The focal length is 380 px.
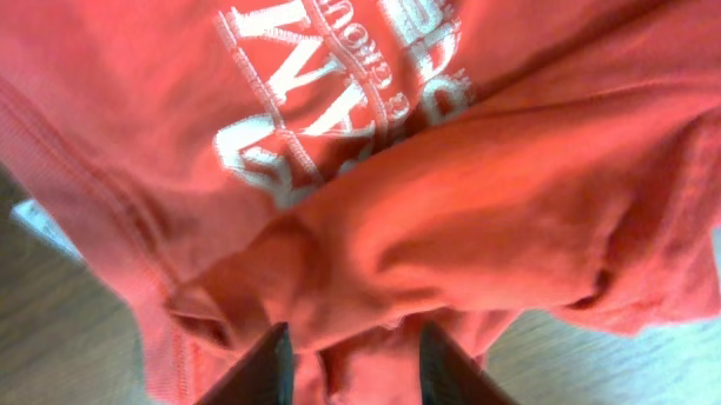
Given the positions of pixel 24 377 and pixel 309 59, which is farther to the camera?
pixel 24 377

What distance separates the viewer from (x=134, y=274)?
0.14m

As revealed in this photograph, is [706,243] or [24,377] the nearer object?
[706,243]

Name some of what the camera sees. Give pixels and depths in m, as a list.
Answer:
- white lettering (339,103): 0.131 m

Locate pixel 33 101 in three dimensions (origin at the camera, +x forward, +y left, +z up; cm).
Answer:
(12.6, 10.9, 3.4)

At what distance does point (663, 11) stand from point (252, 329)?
0.563 feet

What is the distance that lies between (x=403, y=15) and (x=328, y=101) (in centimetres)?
3.7

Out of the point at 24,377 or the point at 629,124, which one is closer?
the point at 629,124

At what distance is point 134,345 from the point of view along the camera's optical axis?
0.516 ft

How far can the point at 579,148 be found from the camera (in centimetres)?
12.6

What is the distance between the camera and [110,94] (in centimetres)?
12.7

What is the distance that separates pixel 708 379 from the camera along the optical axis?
0.572 feet

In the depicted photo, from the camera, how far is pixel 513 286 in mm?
131

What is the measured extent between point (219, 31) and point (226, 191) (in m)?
0.05

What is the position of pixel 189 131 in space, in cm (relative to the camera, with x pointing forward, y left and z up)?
(13.1, 5.9, 2.4)

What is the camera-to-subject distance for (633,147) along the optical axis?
128 mm

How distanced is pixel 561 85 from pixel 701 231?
0.07 metres

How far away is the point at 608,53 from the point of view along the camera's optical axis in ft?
0.40
